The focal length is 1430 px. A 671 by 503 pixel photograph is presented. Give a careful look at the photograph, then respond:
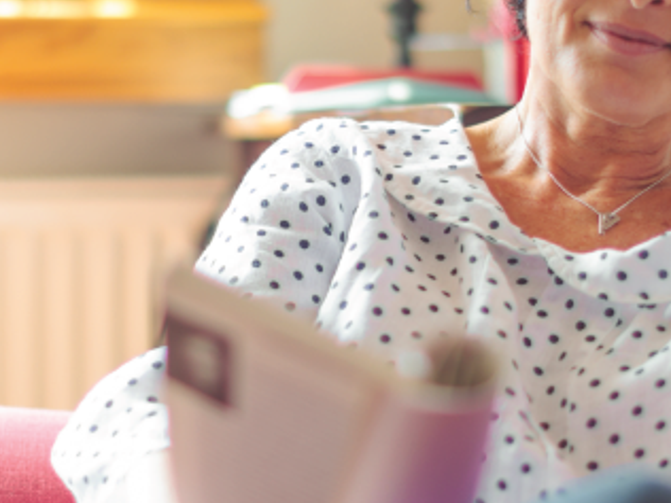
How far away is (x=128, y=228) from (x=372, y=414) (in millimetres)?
1463

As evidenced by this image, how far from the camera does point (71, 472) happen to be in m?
1.04

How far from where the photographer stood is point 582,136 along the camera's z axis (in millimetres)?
1213

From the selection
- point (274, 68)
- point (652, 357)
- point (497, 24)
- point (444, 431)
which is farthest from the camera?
point (274, 68)

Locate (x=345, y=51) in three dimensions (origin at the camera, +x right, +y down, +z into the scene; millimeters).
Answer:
(15, -323, 2308)

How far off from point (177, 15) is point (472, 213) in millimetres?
1040

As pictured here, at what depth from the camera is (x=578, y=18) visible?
116 cm

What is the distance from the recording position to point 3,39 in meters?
1.99

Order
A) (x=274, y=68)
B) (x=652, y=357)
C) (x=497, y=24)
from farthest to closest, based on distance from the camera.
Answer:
(x=274, y=68)
(x=497, y=24)
(x=652, y=357)

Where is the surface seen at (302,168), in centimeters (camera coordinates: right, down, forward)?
(-3, -7, 114)

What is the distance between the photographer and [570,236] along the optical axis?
118 cm

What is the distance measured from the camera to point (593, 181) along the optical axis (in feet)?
4.00

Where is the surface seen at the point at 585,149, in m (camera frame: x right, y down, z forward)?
(0.21, -0.09, 1.22)

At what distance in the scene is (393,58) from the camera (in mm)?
2201

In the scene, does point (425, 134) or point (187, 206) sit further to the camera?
point (187, 206)

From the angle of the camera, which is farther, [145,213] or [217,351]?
[145,213]

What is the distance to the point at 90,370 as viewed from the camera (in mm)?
2051

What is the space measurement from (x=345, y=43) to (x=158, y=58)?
1.22ft

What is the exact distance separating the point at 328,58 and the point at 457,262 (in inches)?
48.4

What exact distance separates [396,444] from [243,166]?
1336mm

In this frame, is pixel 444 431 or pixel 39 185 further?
pixel 39 185

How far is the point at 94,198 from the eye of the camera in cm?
203

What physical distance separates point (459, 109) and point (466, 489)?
70 centimetres
